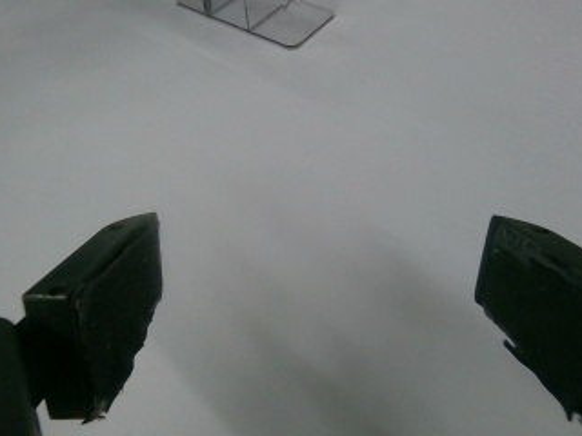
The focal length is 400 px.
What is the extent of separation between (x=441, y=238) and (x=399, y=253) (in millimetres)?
23

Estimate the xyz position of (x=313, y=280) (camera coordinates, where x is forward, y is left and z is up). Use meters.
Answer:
(0.187, -0.011, -0.030)

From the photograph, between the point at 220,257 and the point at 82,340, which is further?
the point at 220,257

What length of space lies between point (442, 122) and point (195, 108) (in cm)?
15.5

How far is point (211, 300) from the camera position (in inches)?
7.19

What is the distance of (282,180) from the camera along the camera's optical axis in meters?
0.220

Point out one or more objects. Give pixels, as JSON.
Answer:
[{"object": "box", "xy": [259, 17]}]

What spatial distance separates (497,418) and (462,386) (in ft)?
0.052

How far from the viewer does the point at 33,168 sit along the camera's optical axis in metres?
0.232

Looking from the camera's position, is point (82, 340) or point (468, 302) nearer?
point (82, 340)

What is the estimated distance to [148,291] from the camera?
0.278ft

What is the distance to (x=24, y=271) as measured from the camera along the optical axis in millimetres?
193

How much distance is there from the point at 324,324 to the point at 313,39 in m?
0.216

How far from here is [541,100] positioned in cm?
25.0

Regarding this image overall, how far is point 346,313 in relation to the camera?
0.178 metres

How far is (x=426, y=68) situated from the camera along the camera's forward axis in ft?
0.887

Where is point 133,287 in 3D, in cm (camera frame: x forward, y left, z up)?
(7.8, 3.1, -1.4)

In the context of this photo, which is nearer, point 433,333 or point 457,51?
point 433,333
